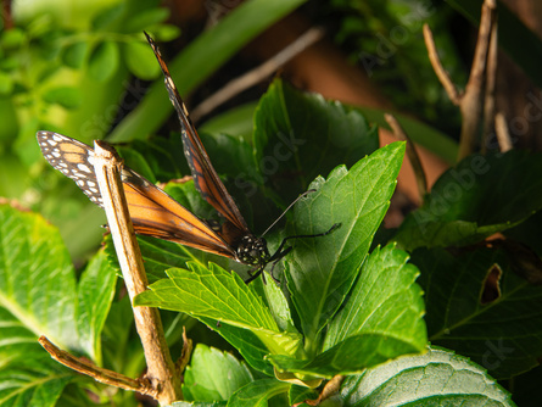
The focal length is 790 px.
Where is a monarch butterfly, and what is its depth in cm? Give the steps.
Position in the image: (161, 204)
Edge pixels: (42, 130), (280, 257)
Size in the image = sqrt((280 - 42)^2 + (257 - 130)^2) = 270 px
Real size: about 5.9 cm
Depth = focal length * real size / size in the image = 790 * 5.9 / 270 = 17.3 cm
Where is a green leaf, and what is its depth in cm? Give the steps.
Position in the image: (345, 243)
Edge pixels: (306, 347), (394, 143)
Size in the image = sqrt((394 - 306)^2 + (347 - 143)^2) = 222 px
Real size: about 4.5 cm
Depth = focal length * real size / size in the image = 790 * 4.5 / 222 = 16.0 cm
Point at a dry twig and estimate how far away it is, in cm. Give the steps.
Position in the image: (135, 277)
Edge pixels: (96, 140), (169, 403)
Size in the image = sqrt((169 - 96)^2 + (403 - 140)^2) = 273 px
Real size: about 5.4 cm
Depth = focal length * real size / size in the image = 790 * 5.4 / 273 = 15.6 cm
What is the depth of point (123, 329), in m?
0.20
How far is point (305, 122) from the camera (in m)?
0.20
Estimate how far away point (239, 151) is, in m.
0.20
